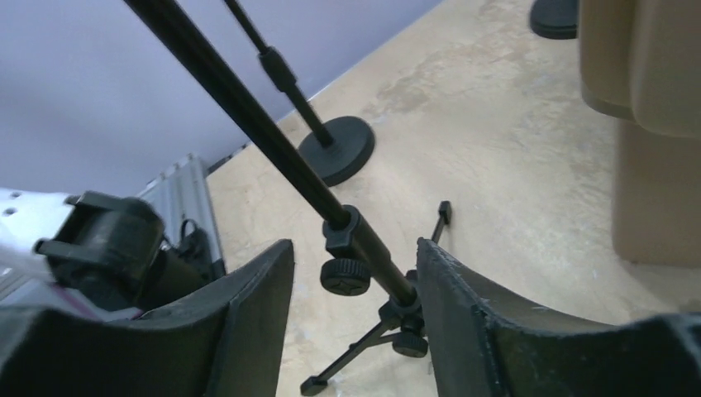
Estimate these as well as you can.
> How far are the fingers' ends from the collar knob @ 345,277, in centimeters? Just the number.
0.7
